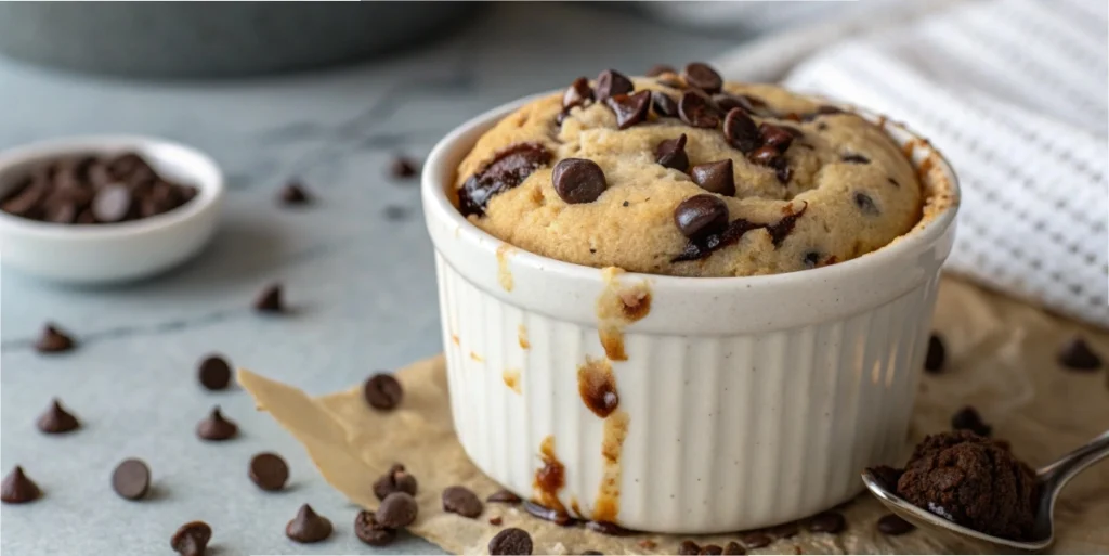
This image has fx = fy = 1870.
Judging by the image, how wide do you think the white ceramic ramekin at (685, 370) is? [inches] approx. 3.2 in
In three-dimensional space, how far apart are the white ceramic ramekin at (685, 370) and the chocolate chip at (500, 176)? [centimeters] approx. 4.9 cm
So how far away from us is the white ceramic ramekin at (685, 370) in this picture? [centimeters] approx. 31.3 cm
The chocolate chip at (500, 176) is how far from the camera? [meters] approx. 0.332 m
